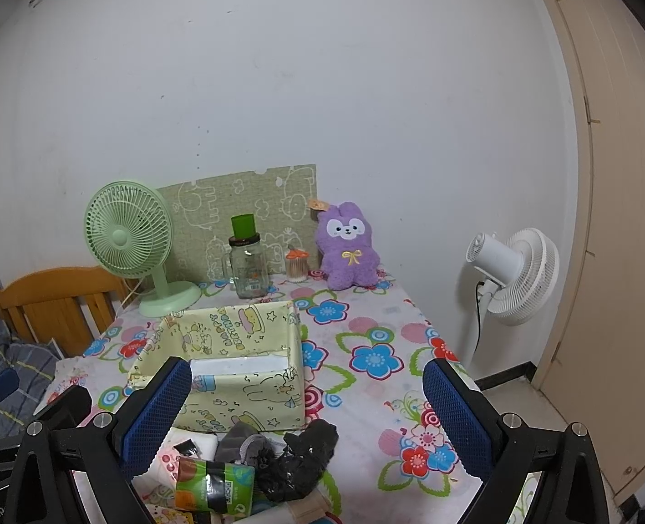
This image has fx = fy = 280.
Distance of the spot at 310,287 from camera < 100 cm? yep
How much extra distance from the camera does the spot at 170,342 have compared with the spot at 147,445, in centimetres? 28 cm
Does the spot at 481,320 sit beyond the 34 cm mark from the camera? yep
